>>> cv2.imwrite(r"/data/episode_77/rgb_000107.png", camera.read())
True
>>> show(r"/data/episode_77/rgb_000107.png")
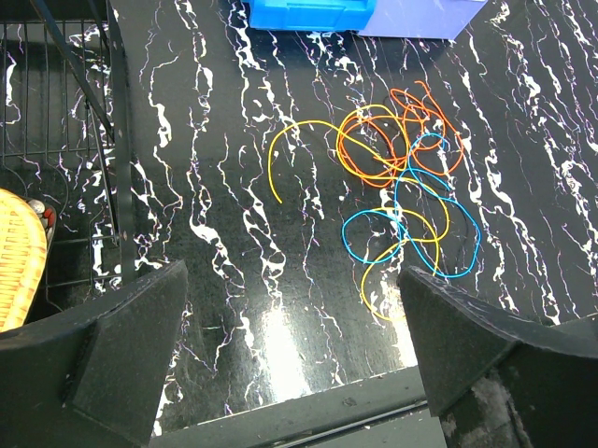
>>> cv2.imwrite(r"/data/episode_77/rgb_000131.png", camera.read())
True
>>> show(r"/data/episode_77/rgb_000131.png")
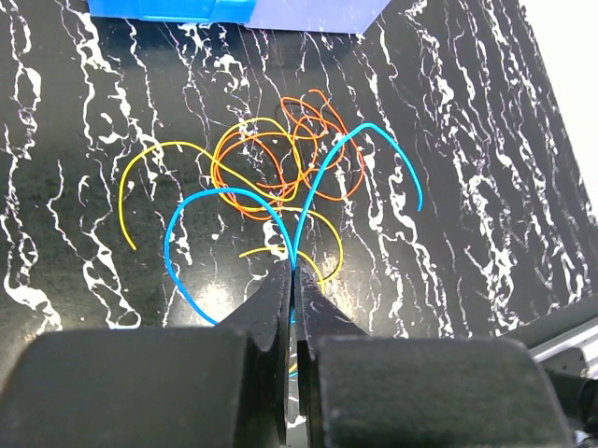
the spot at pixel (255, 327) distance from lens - 82 mm
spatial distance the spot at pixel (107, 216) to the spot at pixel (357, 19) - 365 mm
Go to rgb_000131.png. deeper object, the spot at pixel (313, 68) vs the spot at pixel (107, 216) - The spot at pixel (313, 68)
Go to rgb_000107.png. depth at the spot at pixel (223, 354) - 344 mm
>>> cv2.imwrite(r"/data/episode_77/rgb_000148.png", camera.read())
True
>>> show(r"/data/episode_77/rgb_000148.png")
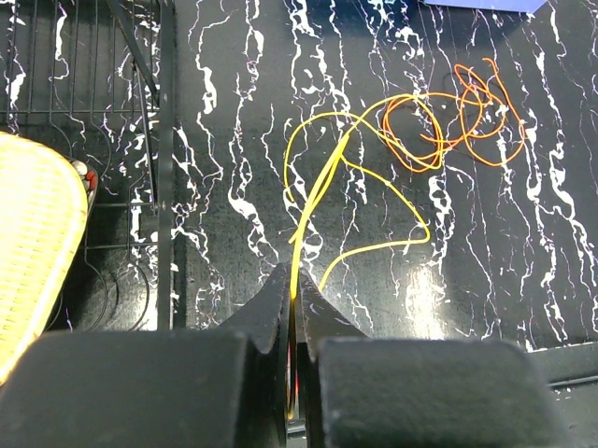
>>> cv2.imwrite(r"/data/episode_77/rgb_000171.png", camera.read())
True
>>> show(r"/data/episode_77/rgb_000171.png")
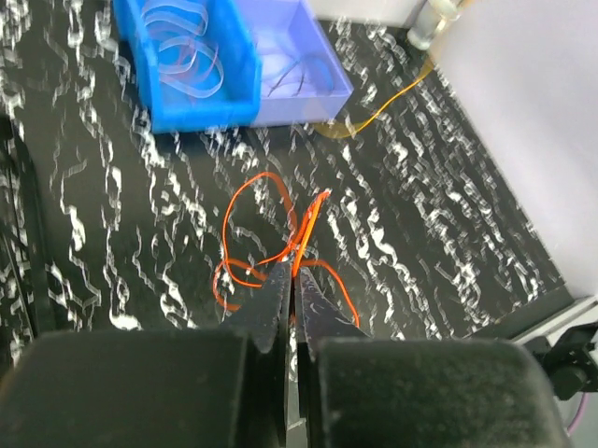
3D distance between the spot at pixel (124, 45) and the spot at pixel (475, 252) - 691 mm
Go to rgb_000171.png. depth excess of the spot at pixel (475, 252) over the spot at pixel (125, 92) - 139 mm
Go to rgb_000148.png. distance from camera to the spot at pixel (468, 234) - 406 mm
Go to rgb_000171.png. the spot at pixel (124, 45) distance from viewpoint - 564 mm
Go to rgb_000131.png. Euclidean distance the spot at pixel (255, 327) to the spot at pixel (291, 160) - 336 mm
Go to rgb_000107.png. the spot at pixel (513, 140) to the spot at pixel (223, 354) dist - 486 mm
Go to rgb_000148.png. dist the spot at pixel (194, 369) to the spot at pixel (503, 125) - 501 mm
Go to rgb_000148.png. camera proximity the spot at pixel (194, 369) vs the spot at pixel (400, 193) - The spot at pixel (194, 369)
